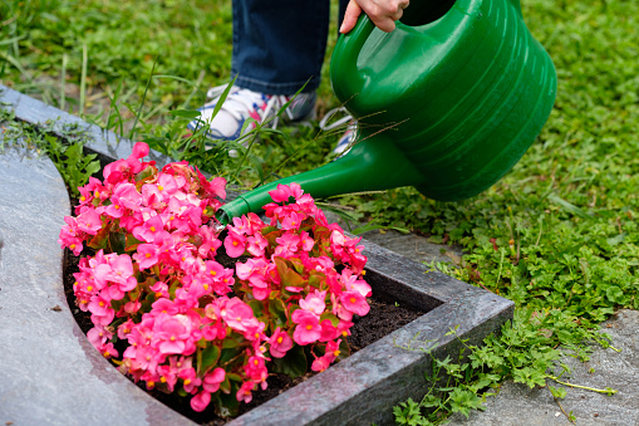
What's the depth of the white sneaker seen at (x=246, y=109) in this frame? No need to be exact. Spell it out. -> One hundred ninety-three centimetres.
Estimate how far from the lens the watering can spout seen at (x=338, y=176) is. No need to be exact. Spell it out. -> One hundred fifty-three centimetres.
Which is nearer to the camera, would you say: the watering can handle seen at (x=350, y=55) or the flower bed seen at (x=202, y=294)? -> The flower bed.
What is the distance between the camera and the surface at (x=97, y=348)? No need to be exact. Spell it out. -> One hundred twenty-seven centimetres.
The surface at (x=188, y=363) is how far from the camera? No need to be exact. Spell it out. -> One hundred twenty-one centimetres.
Compute the depth of the surface at (x=442, y=214) in camera coordinates. No need to be exact. Spell it out. -> One hundred seventy-eight centimetres.
